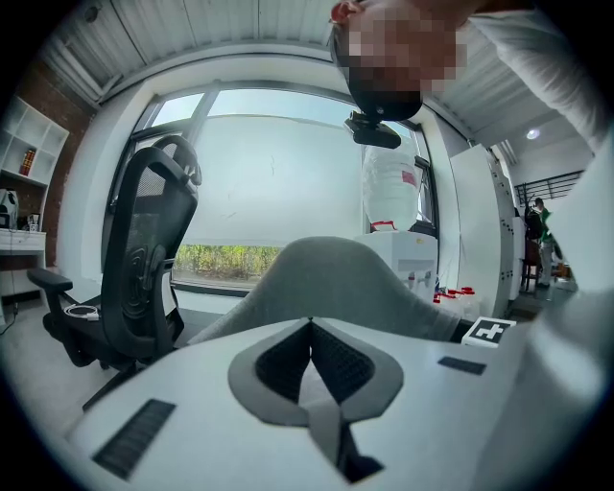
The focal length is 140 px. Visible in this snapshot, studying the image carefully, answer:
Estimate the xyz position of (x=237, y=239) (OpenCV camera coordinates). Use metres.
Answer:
(-0.527, -0.056, 1.005)

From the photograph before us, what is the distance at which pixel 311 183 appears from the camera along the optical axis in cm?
110.3

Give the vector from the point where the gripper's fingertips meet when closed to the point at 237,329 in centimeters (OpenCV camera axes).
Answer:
(-12.1, 7.9, 8.8)

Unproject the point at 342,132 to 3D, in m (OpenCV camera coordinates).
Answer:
(0.331, -1.102, 1.163)

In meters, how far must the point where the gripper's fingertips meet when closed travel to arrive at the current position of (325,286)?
0.220

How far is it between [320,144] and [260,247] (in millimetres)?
1036

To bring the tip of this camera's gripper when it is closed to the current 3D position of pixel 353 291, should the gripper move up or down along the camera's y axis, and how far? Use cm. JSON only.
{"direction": "down", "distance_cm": 5.3}

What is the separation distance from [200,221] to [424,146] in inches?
99.84

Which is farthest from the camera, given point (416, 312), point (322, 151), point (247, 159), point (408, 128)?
point (408, 128)

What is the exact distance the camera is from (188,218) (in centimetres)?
57.4

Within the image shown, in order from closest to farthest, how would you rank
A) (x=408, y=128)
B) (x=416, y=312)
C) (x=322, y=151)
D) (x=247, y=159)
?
(x=416, y=312) → (x=247, y=159) → (x=322, y=151) → (x=408, y=128)

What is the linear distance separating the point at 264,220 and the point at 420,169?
1.832 metres

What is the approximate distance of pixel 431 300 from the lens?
51.6cm

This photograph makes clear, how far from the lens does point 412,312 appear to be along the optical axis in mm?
282

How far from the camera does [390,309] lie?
0.306 meters

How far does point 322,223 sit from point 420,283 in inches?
30.91

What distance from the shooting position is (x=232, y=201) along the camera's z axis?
99.8cm

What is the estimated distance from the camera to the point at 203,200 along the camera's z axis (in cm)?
95.6

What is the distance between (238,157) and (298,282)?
119.6 cm

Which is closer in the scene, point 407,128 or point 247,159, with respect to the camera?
point 247,159

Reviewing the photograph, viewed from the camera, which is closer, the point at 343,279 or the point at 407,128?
the point at 343,279

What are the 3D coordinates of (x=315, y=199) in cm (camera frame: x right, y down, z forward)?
(5.1, -37.0, 110.7)

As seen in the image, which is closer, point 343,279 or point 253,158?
point 343,279

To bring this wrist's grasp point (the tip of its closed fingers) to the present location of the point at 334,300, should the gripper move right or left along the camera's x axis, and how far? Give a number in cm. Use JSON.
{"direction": "right", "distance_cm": 5.2}

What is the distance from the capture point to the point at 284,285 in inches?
11.80

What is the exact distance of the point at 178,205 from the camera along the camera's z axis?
0.449 metres

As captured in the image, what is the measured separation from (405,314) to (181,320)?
31.81 inches
